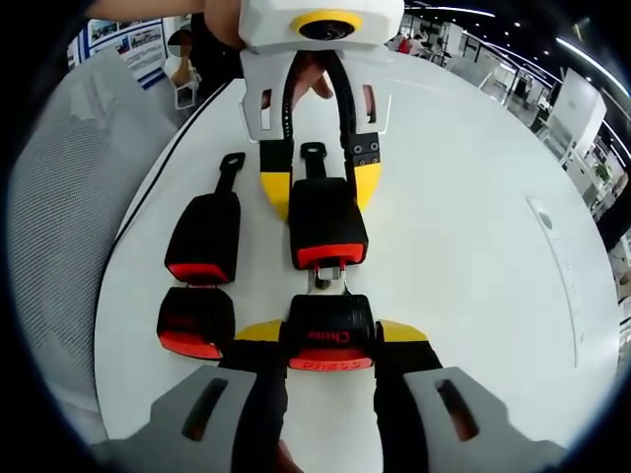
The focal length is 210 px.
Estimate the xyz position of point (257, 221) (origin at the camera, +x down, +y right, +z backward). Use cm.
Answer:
(-1.2, -5.5, -17.4)

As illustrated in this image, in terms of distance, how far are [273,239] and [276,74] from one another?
0.122 meters

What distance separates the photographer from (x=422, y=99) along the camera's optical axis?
0.360 m

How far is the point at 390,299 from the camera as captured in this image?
14.2 cm

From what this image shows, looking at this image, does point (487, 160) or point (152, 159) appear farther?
point (487, 160)

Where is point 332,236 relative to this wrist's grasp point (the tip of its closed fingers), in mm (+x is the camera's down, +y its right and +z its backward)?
(-61, 3, -9)

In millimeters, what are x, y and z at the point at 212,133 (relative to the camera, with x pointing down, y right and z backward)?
(-156, -168, -262)

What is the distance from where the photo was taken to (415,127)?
0.282 metres

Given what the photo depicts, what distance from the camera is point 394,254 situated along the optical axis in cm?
16.3

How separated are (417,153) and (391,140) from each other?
1.54 inches

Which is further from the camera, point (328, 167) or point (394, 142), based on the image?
point (394, 142)

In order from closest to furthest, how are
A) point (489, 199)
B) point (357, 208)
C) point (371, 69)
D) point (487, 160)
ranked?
point (371, 69), point (357, 208), point (489, 199), point (487, 160)

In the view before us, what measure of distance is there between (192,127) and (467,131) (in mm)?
517

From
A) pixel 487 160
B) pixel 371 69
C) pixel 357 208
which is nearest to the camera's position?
pixel 371 69

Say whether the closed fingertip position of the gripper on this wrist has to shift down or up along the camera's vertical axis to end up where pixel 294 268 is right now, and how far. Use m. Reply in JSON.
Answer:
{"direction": "up", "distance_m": 0.037}

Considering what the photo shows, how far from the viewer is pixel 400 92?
371 mm

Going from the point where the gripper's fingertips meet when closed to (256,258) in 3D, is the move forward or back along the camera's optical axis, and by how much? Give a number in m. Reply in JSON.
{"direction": "forward", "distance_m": 0.030}

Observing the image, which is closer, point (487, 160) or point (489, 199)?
point (489, 199)

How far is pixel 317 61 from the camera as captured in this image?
112 millimetres

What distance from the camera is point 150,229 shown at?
0.164 metres

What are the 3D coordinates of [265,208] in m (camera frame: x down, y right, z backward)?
(-0.024, -0.050, -0.182)

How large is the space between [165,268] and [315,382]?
0.152m

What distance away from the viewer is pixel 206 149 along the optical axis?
23.8cm

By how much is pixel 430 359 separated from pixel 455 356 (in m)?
0.086

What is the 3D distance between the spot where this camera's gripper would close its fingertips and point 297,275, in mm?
46

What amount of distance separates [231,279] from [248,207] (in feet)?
0.248

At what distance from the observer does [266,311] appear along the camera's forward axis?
133mm
